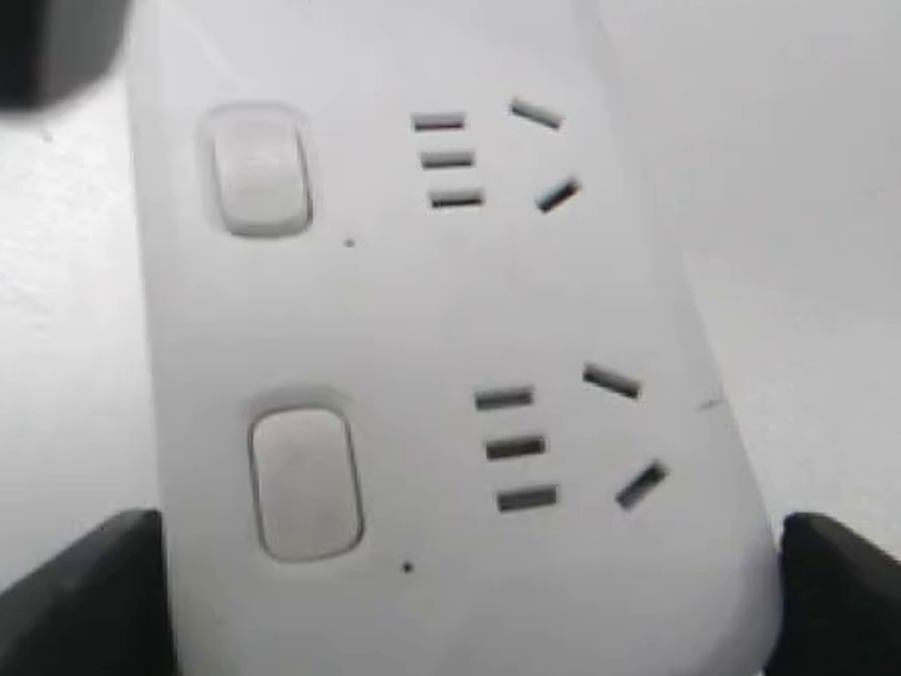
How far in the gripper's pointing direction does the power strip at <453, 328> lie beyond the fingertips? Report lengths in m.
0.014 m
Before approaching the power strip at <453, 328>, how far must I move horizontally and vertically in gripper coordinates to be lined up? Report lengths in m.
left 0.003 m; up 0.033 m
